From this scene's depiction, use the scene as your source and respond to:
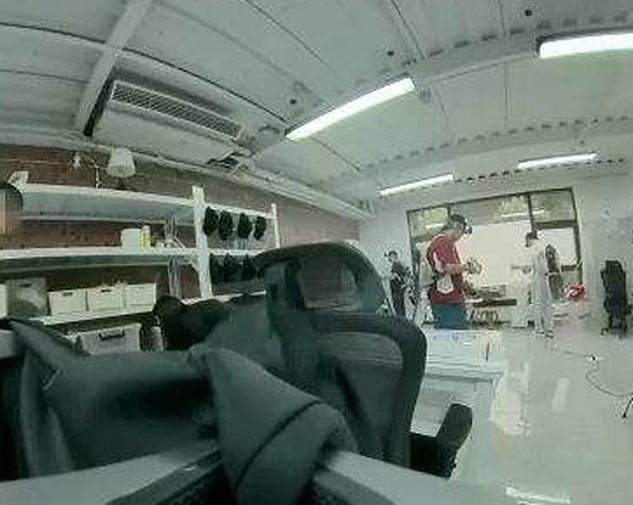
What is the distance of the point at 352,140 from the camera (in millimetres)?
3700

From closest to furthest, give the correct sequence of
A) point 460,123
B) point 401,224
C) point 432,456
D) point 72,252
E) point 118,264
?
point 432,456, point 72,252, point 118,264, point 460,123, point 401,224

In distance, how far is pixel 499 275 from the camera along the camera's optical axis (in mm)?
5057

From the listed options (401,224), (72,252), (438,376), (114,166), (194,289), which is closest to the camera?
(438,376)

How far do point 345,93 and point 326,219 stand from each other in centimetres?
301.1

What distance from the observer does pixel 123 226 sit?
2156 mm

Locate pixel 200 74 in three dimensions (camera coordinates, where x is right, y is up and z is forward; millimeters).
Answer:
(-922, 1600, 2020)

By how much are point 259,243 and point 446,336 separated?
238.8 cm

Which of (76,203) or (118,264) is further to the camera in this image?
(118,264)

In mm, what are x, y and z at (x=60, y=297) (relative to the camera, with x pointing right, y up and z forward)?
(-1638, -219, 1204)

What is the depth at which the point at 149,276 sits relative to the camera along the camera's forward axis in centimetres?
224.7

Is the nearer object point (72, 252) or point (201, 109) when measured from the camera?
point (72, 252)

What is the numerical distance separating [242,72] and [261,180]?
163.4 centimetres

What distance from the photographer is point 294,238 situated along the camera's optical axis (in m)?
4.49

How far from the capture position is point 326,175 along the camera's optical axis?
191.35 inches

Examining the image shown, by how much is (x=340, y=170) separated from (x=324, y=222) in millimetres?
1100

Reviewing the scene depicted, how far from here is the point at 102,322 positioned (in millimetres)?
1573

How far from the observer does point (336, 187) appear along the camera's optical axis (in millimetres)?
5004

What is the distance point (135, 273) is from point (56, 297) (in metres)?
0.96

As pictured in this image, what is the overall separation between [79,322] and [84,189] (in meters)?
0.98

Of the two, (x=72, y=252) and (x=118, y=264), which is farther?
(x=118, y=264)

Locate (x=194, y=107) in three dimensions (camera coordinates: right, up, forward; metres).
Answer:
(-1.021, 1.351, 2.144)

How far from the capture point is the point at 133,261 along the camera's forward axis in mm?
2031
